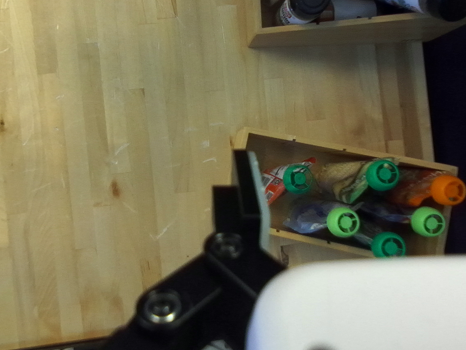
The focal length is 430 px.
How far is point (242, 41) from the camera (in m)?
0.609
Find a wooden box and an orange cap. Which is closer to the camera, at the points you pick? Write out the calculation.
Wooden box: pixel (407, 26), depth ≈ 54.6 cm
Orange cap: pixel (448, 188), depth ≈ 45.0 cm
Compare the depths: 45.0 < 54.6
Answer: orange cap
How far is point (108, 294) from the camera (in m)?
0.586
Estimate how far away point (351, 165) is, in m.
0.538
